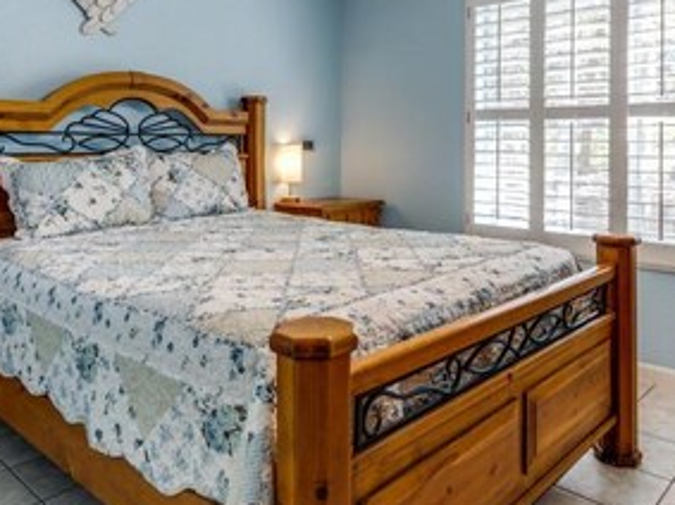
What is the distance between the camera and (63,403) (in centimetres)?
223

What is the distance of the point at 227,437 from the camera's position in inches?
61.7

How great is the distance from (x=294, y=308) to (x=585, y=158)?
2514mm

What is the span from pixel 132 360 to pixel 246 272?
51cm

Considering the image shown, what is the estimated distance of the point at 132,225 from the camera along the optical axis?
3.28 m

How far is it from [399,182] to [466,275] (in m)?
2.60

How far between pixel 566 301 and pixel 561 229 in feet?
5.49

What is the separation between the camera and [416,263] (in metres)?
2.34

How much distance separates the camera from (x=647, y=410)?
10.6 feet

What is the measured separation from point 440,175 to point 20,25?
2775 mm

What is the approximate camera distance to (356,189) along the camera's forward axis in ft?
16.4

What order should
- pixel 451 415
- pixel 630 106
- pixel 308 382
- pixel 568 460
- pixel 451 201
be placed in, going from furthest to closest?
pixel 451 201 > pixel 630 106 > pixel 568 460 > pixel 451 415 > pixel 308 382

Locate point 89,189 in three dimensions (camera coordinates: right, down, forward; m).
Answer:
(-1.23, -0.34, 3.15)

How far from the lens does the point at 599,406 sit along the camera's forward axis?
2.51 metres

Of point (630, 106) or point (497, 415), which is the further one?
point (630, 106)

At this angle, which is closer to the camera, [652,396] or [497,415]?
[497,415]

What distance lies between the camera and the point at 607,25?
3344mm

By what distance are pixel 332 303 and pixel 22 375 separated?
1357mm

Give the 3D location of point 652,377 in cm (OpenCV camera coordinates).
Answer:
(177, 67, 354)

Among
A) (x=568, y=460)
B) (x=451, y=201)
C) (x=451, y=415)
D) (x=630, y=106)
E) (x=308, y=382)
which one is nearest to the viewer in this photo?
(x=308, y=382)

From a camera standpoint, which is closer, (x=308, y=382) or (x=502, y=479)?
(x=308, y=382)

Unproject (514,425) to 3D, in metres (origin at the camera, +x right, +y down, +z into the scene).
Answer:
(0.56, 0.52, 2.02)

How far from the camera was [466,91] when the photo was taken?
411 centimetres
